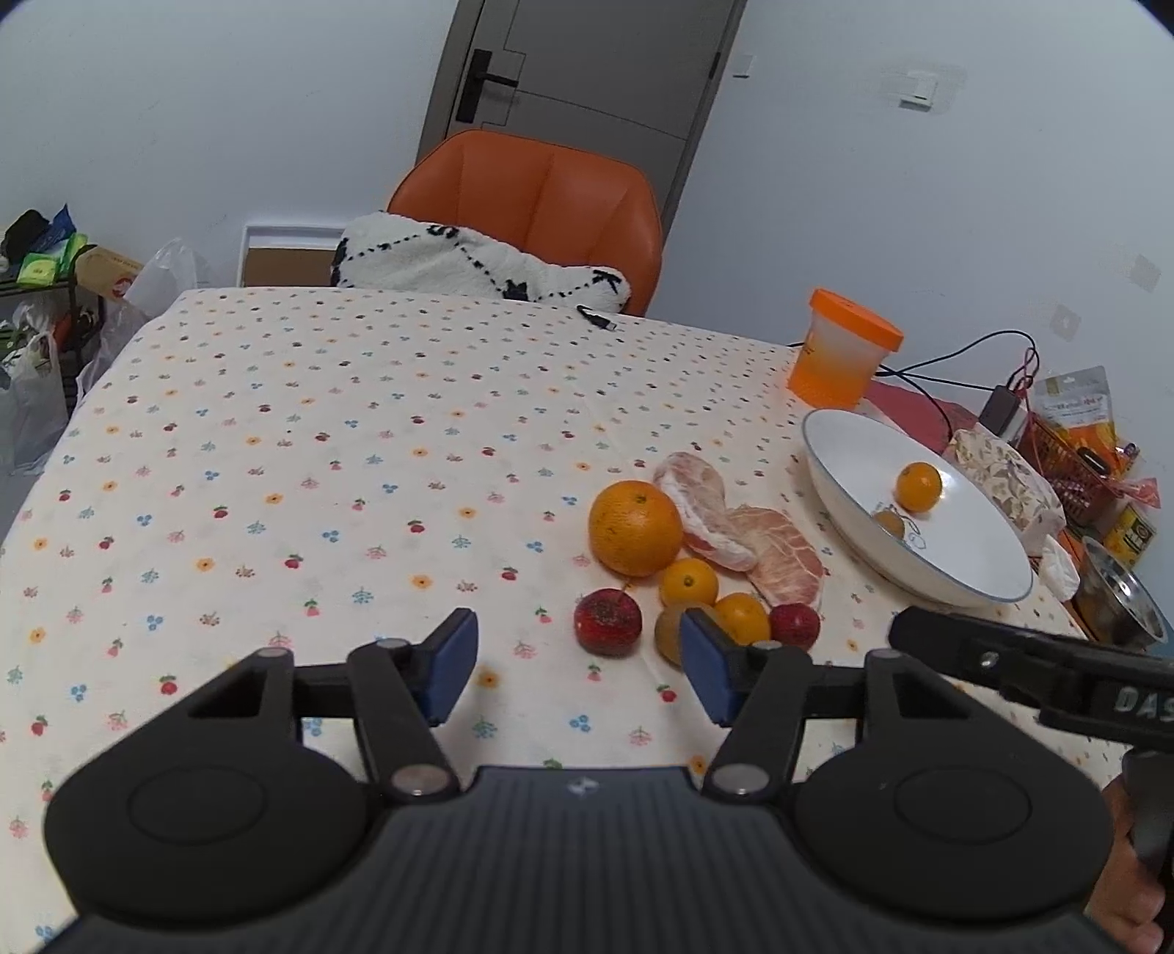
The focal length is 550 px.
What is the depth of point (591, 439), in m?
0.332
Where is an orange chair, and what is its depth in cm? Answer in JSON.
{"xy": [535, 197], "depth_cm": 88.4}
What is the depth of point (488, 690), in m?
0.178
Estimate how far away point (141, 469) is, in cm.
20.0
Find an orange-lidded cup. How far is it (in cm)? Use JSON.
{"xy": [845, 359], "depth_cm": 47.6}
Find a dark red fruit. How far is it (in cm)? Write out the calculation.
Pixel: (607, 622)
Edge pixels: (607, 588), (607, 657)
Size in pixels = 657 - 588 = 69 px
Real size ≈ 2.7 cm
Depth = focal length × real size / size in pixels = 550 × 2.7 / 69 = 21.5 cm
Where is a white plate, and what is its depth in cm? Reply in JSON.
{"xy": [968, 547], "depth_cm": 34.6}
